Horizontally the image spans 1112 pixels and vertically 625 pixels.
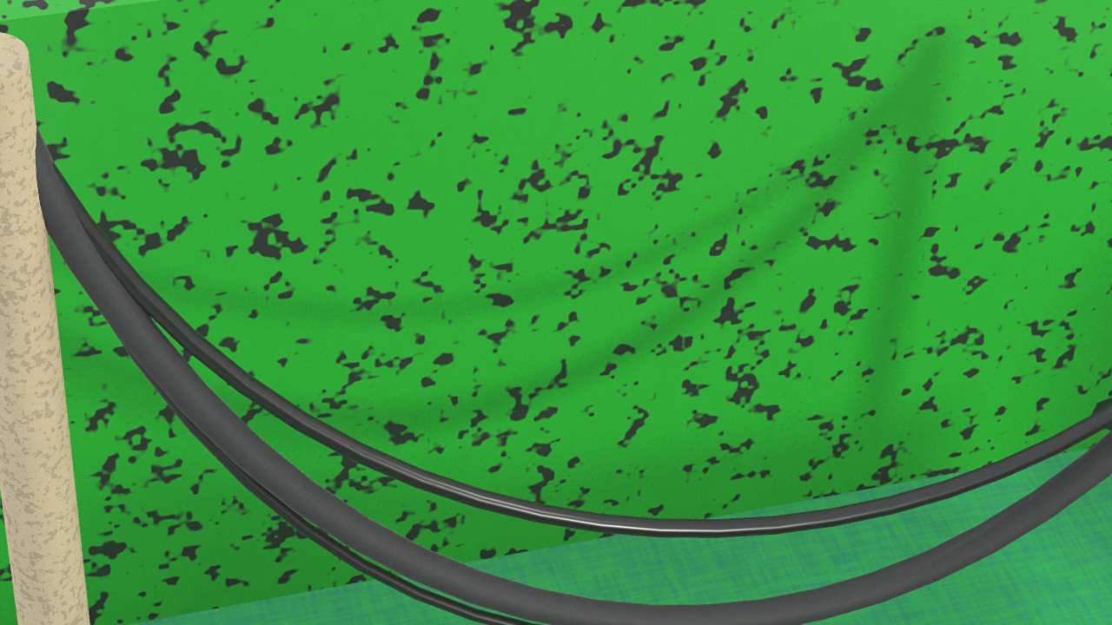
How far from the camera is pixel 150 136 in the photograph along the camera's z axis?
101.3cm

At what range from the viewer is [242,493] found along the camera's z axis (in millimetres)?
1148

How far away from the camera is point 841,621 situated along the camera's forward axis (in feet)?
3.935

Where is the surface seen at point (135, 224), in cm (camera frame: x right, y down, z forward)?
(-15.9, -3.3, 103.8)

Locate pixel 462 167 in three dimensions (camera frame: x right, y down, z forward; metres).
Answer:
(-0.036, -0.056, 1.066)

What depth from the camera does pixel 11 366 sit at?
832mm

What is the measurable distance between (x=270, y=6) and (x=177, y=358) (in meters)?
0.184

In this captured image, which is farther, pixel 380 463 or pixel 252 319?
pixel 252 319

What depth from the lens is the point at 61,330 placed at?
1.062m

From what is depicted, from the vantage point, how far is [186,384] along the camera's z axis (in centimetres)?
86.0

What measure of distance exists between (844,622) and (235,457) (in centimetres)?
39.9

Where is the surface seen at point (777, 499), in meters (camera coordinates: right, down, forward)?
(0.101, 0.085, 1.248)

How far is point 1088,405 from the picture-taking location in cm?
126.7

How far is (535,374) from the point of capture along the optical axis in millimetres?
1151

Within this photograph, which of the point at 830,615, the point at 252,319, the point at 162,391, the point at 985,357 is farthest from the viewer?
the point at 985,357

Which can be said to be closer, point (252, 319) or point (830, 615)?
point (830, 615)

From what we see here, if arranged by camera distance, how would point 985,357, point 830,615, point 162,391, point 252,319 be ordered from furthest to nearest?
1. point 985,357
2. point 252,319
3. point 830,615
4. point 162,391

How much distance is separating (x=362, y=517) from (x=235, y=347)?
0.190m

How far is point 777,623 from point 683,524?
0.217 feet

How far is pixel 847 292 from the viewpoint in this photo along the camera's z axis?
1.172m

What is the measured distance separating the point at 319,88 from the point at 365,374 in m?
0.150

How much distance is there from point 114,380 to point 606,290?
0.671 feet

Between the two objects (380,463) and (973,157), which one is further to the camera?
(973,157)
